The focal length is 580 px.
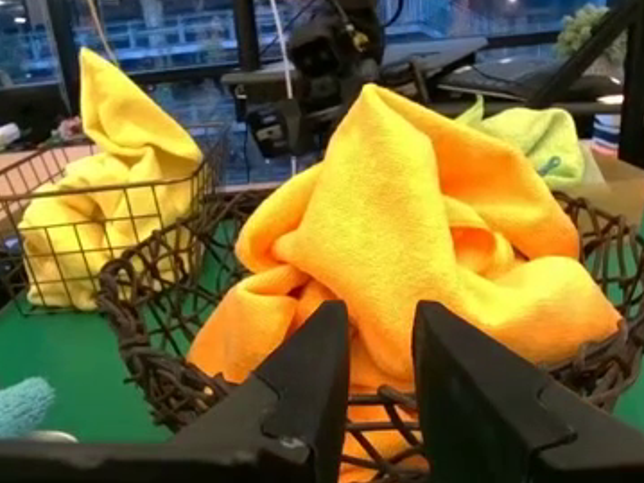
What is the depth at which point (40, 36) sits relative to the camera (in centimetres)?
341.2

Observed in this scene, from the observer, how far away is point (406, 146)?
295 mm

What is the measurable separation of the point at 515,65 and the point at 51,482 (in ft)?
4.40

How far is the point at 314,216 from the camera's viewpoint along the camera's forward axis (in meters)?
0.30

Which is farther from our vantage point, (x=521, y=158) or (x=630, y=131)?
(x=630, y=131)

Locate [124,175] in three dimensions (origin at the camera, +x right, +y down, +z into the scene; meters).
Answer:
(-0.188, -0.063, 0.546)

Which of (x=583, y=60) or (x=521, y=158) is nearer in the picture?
(x=521, y=158)

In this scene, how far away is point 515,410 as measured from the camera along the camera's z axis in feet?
0.22

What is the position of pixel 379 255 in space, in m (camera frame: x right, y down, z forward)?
(0.027, 0.007, 0.278)

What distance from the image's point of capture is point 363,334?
28.4 centimetres

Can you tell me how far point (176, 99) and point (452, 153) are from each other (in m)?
3.36

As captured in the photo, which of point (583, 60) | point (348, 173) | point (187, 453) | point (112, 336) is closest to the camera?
point (187, 453)

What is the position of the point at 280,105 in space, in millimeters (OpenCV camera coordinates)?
(-42, -138, 583)

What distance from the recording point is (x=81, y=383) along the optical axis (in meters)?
0.43

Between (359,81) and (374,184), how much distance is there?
296 mm

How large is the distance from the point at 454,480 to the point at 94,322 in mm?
501

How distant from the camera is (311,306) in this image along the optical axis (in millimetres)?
307

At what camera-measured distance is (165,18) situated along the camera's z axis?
3419mm

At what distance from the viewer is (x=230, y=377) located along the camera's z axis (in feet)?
1.09

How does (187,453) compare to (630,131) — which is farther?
(630,131)

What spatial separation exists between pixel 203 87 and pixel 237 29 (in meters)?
2.28

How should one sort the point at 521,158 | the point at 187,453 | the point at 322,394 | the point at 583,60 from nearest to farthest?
1. the point at 187,453
2. the point at 322,394
3. the point at 521,158
4. the point at 583,60

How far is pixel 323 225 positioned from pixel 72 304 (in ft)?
1.17
